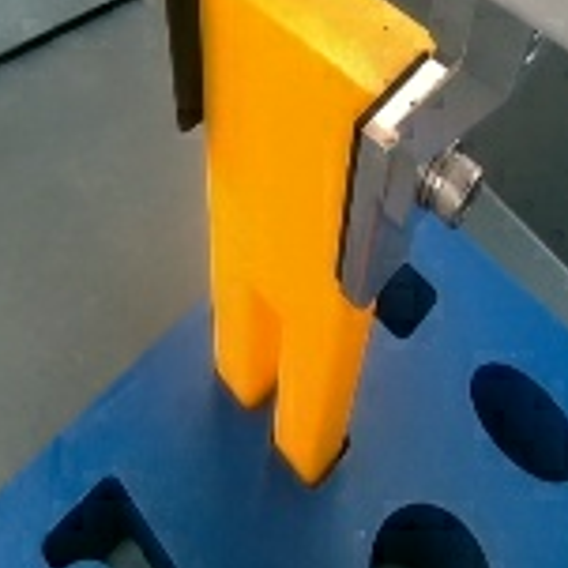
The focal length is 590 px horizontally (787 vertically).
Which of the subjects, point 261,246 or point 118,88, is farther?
point 118,88

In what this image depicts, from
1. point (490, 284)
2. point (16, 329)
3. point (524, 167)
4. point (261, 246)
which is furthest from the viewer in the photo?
point (524, 167)

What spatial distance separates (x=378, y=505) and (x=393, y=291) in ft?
0.307

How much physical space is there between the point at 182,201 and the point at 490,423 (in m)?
0.190

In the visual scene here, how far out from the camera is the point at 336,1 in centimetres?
12.1

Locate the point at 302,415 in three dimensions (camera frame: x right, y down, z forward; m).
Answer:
(0.006, 0.032, 0.192)

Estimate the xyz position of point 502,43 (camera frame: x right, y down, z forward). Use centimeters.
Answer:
(3.5, -2.9, 9.5)

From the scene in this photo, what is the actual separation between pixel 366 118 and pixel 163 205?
0.245 metres

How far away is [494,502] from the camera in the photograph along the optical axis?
22.0cm

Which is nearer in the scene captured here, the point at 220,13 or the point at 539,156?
the point at 220,13

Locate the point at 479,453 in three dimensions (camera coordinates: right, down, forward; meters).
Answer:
(0.075, 0.049, 0.229)

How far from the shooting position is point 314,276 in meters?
0.151

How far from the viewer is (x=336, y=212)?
0.132 metres

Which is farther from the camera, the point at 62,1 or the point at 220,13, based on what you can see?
the point at 62,1

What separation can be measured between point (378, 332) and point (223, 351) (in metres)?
0.069

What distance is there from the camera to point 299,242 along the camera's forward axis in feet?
0.487

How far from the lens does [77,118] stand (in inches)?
14.56

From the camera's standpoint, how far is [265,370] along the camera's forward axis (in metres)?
0.220

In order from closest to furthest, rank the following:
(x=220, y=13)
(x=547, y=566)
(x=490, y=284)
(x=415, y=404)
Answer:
(x=220, y=13) < (x=547, y=566) < (x=415, y=404) < (x=490, y=284)

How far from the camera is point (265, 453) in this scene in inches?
8.74

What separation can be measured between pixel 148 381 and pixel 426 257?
0.131 meters

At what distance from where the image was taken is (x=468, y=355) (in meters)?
0.249

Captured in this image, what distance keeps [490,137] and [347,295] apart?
26.8 centimetres
